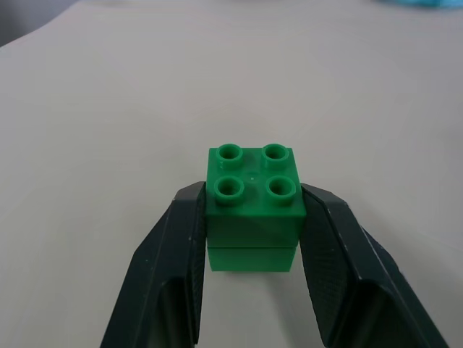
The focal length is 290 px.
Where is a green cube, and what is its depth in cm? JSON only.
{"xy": [252, 206], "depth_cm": 8.7}
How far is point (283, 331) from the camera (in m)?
0.090
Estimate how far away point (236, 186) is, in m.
0.090
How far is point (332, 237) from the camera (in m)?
0.068
